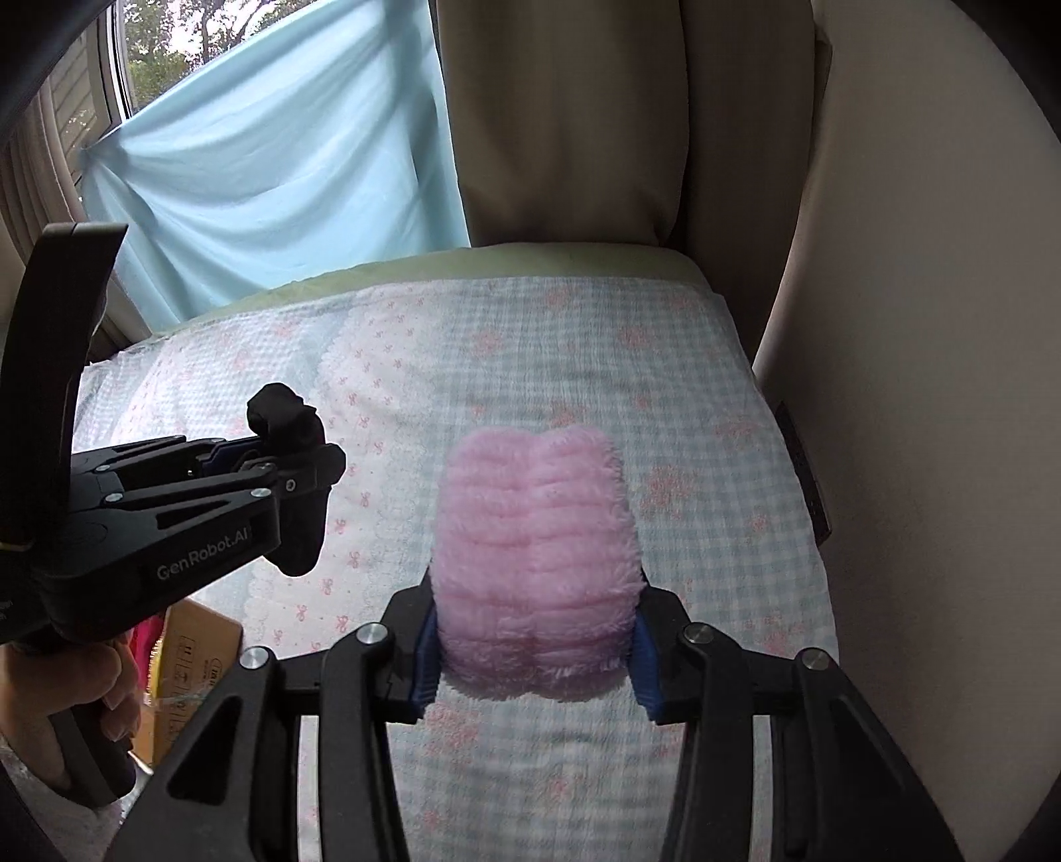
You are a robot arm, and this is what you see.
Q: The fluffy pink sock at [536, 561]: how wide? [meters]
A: Roughly 0.051 meters
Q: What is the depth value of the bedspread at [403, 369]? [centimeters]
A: Roughly 46.4 centimeters
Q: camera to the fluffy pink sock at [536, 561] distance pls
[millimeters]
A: Roughly 93 millimeters
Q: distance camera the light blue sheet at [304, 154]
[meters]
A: Roughly 0.616 meters
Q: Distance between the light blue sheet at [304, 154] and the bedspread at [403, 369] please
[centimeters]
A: Roughly 69.0 centimeters
